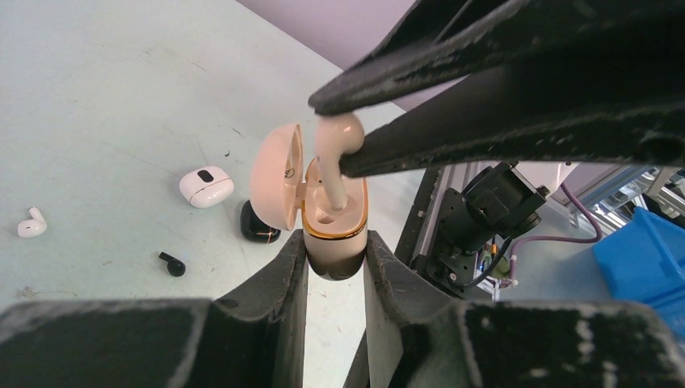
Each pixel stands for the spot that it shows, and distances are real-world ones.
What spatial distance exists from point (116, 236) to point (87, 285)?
5.1 cm

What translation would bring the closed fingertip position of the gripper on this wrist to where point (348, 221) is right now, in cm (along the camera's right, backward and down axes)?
(0.4, 3.7, -0.9)

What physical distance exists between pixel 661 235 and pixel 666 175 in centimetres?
16.1

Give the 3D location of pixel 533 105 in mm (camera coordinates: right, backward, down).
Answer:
(47, -86, -22)

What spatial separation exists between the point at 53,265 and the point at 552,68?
1.220 feet

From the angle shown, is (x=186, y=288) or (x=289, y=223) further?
(x=186, y=288)

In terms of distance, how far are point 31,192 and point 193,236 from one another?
0.146m

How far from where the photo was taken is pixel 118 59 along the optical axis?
46.8 cm

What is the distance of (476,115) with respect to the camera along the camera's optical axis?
0.093 m

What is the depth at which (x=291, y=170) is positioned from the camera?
118 millimetres

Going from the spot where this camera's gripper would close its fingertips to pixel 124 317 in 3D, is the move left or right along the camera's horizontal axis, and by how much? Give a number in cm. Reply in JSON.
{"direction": "left", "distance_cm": 1.9}

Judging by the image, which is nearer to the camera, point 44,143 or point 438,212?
point 44,143

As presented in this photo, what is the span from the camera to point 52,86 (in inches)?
15.70

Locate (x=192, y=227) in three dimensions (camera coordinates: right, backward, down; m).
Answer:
(-0.160, -0.363, 0.034)

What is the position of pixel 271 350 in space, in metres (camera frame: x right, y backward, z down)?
(-0.013, -0.060, 0.027)

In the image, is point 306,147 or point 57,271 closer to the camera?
point 57,271

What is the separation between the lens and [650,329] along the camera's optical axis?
0.108ft

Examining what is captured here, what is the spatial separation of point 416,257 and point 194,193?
0.288 meters

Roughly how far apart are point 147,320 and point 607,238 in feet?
2.616

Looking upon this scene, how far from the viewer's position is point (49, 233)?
11.94 inches

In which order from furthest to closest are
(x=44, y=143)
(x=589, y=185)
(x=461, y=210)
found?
(x=589, y=185) → (x=461, y=210) → (x=44, y=143)

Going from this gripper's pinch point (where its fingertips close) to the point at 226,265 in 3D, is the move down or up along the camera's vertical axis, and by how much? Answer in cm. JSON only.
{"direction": "down", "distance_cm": 5.4}

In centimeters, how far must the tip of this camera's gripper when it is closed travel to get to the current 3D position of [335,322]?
24.5

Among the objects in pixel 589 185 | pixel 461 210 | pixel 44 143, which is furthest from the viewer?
pixel 589 185

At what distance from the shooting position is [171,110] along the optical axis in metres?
0.451

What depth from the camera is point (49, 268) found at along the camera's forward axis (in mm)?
287

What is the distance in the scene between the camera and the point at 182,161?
1.342 feet
